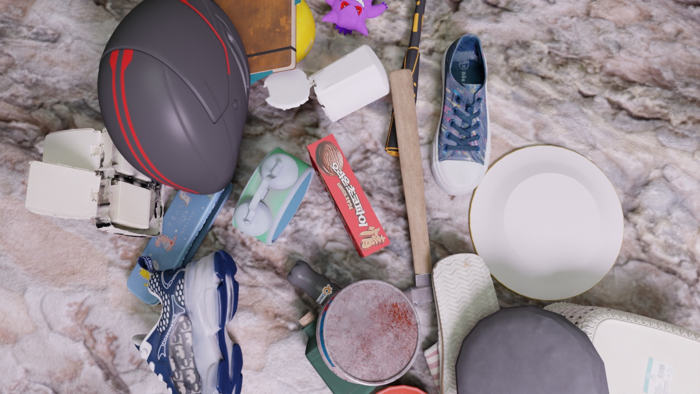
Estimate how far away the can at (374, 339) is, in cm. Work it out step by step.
Opposite edges: (369, 279), (369, 385)
Real size ≈ 13.8 cm
Size in the image = 385 − 279 = 106 px
Focal length ≈ 500 px
Distance from the camera = focal length × real size ÷ size in the image = 500 × 13.8 ÷ 106 = 65.1 cm
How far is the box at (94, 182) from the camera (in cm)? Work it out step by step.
Opposite edges: (27, 185), (164, 185)
Real size ≈ 18.1 cm
Size in the image = 164 − 27 = 137 px
Distance from the camera = focal length × real size ÷ size in the image = 500 × 18.1 ÷ 137 = 66.1 cm
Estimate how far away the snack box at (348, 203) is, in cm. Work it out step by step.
Opposite edges: (317, 140), (376, 251)
Real size ≈ 16.8 cm
Size in the image = √((376 − 317)² + (251 − 140)²) = 126 px
Distance from the camera = focal length × real size ÷ size in the image = 500 × 16.8 ÷ 126 = 66.7 cm
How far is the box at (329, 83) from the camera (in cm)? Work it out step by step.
Opposite edges: (266, 102), (383, 65)
Real size ≈ 17.1 cm
Size in the image = √((383 − 266)² + (102 − 65)²) = 123 px
Distance from the camera = focal length × real size ÷ size in the image = 500 × 17.1 ÷ 123 = 69.5 cm
